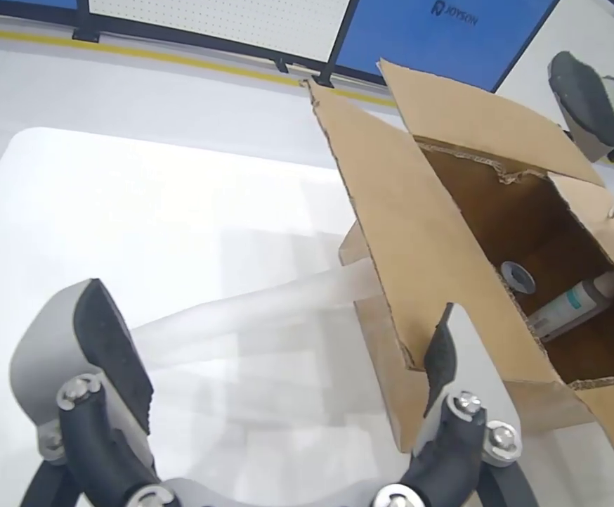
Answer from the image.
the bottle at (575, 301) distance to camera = 39.4 cm.
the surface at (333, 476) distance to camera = 25.2 cm.
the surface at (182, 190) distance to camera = 41.6 cm.
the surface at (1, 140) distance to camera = 119.8 cm.
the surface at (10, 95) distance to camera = 138.7 cm.
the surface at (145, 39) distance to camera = 213.8 cm.
